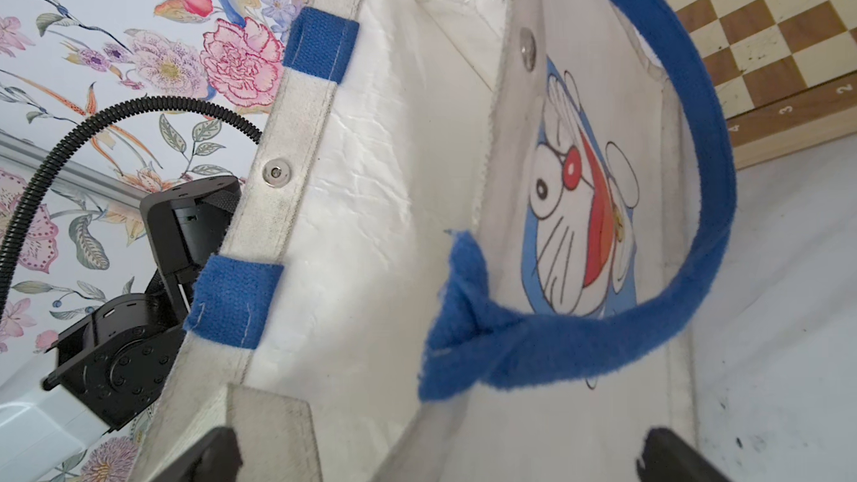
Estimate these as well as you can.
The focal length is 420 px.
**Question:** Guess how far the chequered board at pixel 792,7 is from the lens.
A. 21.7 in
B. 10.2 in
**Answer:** B. 10.2 in

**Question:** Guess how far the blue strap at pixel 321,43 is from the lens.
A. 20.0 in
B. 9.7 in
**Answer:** B. 9.7 in

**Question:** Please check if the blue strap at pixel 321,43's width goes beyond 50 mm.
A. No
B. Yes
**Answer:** A. No

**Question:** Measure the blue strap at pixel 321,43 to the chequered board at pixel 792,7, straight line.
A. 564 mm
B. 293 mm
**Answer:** B. 293 mm

